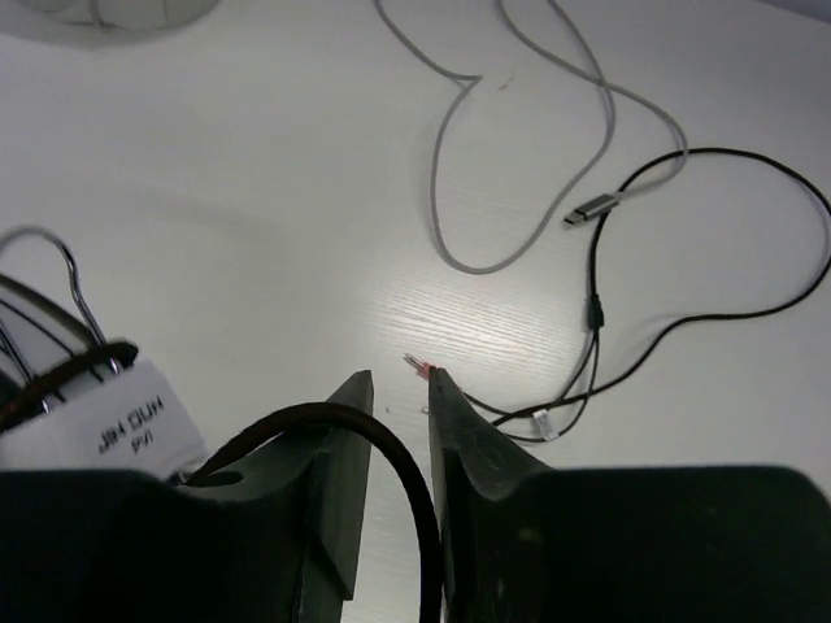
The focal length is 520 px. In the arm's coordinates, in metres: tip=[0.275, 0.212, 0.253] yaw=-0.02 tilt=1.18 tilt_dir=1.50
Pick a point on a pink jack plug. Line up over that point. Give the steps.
Pink jack plug: pixel (416, 364)
Going straight down, the gripper lands at: (378, 438)
Error right in the image ≈ 0.028 m
Error up in the image ≈ 0.054 m
Image right, in the arm's axes = (cos(yaw), sin(yaw)) = (cos(-0.02), sin(-0.02)) = (1.000, -0.020)
Image up, in the arm's axes = (-sin(yaw), cos(yaw)) = (0.020, 1.000)
Move = error right × image right + error up × image up = 0.028 × (1.000, -0.020) + 0.054 × (0.020, 1.000) = (0.029, 0.053) m
Target = tip + move = (0.275, 0.212) + (0.029, 0.053) = (0.304, 0.265) m
Distance to move = √(0.029² + 0.053²) = 0.060 m
Lined up to begin with (within 0.02 m)? 0.060 ≥ 0.02, so no
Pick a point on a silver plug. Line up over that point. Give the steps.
Silver plug: pixel (600, 205)
Going straight down, the gripper lands at: (378, 438)
Error right in the image ≈ 0.179 m
Error up in the image ≈ 0.185 m
Image right, in the arm's axes = (cos(yaw), sin(yaw)) = (cos(-0.02), sin(-0.02)) = (1.000, -0.020)
Image up, in the arm's axes = (-sin(yaw), cos(yaw)) = (0.020, 1.000)
Move = error right × image right + error up × image up = 0.179 × (1.000, -0.020) + 0.185 × (0.020, 1.000) = (0.183, 0.181) m
Target = tip + move = (0.275, 0.212) + (0.183, 0.181) = (0.458, 0.393) m
Distance to move = √(0.183² + 0.181²) = 0.257 m
Lined up to begin with (within 0.02 m)? 0.257 ≥ 0.02, so no
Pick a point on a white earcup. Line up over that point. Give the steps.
White earcup: pixel (117, 422)
Going straight down, the gripper lands at: (378, 438)
Error right in the image ≈ -0.068 m
Error up in the image ≈ -0.013 m, ignoring height (the point only appears above the landing spot because of the viewpoint)
Image right, in the arm's axes = (cos(yaw), sin(yaw)) = (cos(-0.02), sin(-0.02)) = (1.000, -0.020)
Image up, in the arm's axes = (-sin(yaw), cos(yaw)) = (0.020, 1.000)
Move = error right × image right + error up × image up = -0.068 × (1.000, -0.020) + (-0.013) × (0.020, 1.000) = (-0.068, -0.012) m
Target = tip + move = (0.275, 0.212) + (-0.068, -0.012) = (0.207, 0.200) m
Distance to move = √((-0.068)² + (-0.012)²) = 0.069 m
Lined up to begin with (within 0.02 m)? 0.069 ≥ 0.02, so no
